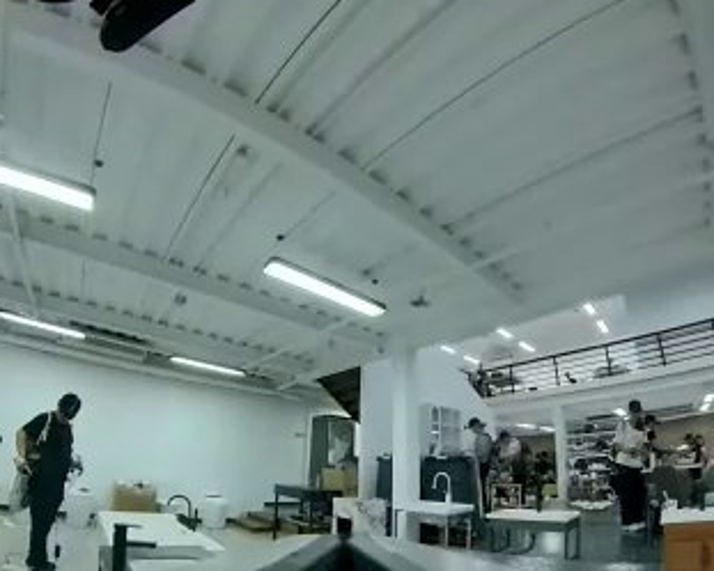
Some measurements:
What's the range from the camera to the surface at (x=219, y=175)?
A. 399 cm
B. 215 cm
B. 215 cm
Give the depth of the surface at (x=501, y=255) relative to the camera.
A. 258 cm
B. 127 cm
A. 258 cm
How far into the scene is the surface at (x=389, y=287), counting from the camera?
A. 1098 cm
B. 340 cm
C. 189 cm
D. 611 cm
B. 340 cm
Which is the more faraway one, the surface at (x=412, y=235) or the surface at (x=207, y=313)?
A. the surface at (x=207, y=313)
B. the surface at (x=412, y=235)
A. the surface at (x=207, y=313)
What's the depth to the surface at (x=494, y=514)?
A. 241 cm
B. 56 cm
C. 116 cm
A. 241 cm
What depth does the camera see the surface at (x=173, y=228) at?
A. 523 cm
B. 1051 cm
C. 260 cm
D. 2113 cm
C. 260 cm
